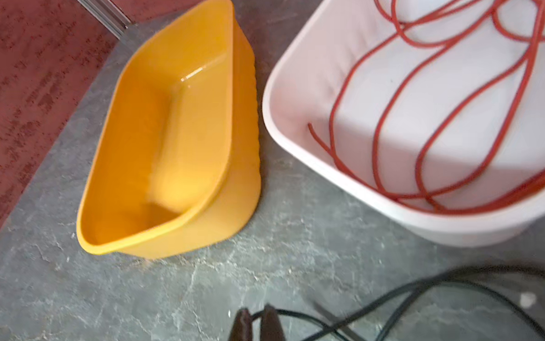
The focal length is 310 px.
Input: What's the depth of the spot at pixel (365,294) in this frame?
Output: ~0.192 m
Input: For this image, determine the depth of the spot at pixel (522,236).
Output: ~0.168 m
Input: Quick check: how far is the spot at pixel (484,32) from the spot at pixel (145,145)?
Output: ~0.324 m
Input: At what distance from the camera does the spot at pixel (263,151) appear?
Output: ~0.279 m
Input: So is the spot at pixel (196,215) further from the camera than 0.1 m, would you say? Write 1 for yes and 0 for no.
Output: 1
